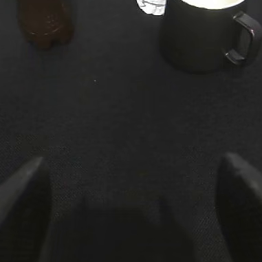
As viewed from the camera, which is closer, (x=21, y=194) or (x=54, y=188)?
(x=21, y=194)

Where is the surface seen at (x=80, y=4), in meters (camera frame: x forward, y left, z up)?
(0.451, 0.068, 0.171)

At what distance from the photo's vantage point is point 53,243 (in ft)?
0.927

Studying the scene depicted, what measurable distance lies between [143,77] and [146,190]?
13.5cm

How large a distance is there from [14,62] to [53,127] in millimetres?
108

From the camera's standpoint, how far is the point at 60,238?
28.5cm

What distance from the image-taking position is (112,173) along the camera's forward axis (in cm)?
31.5

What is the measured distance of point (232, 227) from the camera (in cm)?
10.7

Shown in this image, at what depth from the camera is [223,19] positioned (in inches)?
13.04

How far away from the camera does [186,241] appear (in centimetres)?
28.1

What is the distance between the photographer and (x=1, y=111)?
0.356 m

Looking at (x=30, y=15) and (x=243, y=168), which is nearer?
(x=243, y=168)

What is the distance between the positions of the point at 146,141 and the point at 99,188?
0.214ft

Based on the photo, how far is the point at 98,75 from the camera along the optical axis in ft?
1.250

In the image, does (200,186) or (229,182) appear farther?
(200,186)

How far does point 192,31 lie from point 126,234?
0.688 ft

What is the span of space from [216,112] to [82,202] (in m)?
0.162

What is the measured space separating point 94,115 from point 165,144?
0.080m

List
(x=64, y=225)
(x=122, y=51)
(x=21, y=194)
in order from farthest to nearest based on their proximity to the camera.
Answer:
(x=122, y=51), (x=64, y=225), (x=21, y=194)

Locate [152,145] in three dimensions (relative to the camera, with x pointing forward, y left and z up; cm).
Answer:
(33.1, -2.2, -1.4)

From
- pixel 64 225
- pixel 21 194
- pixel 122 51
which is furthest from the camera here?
pixel 122 51

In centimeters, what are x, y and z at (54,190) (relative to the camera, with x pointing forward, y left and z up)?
(30.7, 6.8, -5.3)

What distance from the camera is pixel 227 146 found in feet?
1.077
